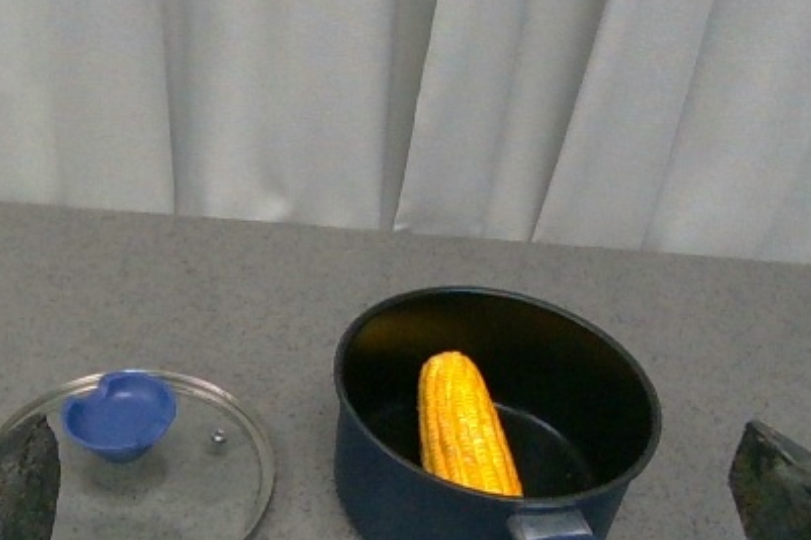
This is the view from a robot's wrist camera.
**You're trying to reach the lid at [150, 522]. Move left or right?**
left

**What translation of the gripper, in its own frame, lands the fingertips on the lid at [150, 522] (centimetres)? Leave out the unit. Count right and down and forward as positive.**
[-9.7, 25.5, 24.1]

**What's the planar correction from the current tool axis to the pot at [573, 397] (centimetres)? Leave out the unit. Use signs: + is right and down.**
[14.7, 22.4]

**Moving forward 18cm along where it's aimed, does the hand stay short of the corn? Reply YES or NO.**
YES.

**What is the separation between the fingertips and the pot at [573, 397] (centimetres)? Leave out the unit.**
41.1

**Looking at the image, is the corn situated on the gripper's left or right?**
right

